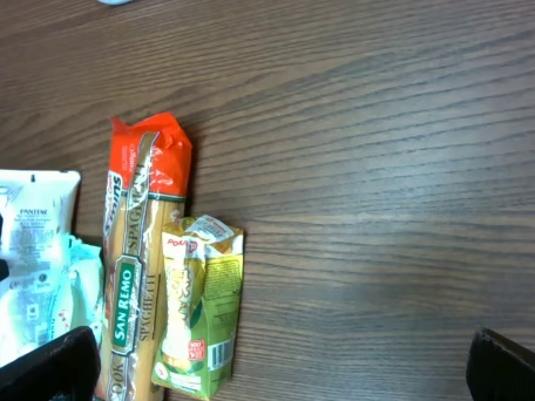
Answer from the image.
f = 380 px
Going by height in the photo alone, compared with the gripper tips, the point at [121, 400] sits lower.
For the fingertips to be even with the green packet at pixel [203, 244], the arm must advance 17.6 cm.
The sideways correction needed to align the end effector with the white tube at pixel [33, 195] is 22.7 cm to the left.
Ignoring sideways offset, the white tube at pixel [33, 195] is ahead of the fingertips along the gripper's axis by 24.4 cm.
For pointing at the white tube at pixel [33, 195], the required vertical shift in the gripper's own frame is down.
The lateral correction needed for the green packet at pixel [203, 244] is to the left.
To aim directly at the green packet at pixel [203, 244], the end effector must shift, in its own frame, down.
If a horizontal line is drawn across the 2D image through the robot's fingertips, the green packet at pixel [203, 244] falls above it.
